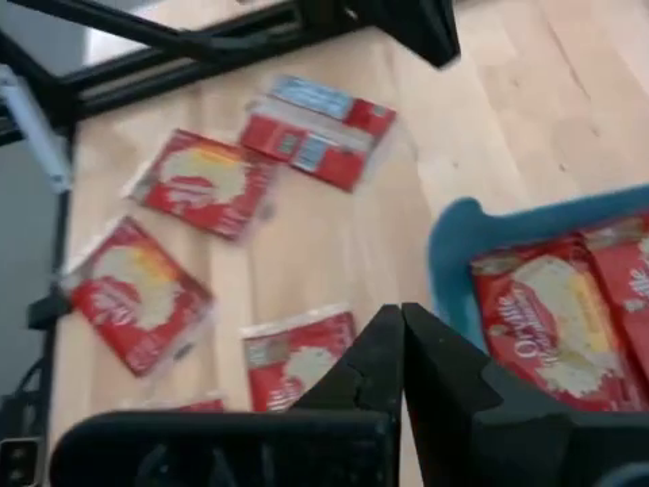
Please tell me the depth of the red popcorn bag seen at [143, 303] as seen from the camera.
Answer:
about 44.7 centimeters
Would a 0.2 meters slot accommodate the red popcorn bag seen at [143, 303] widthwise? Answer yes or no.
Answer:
yes
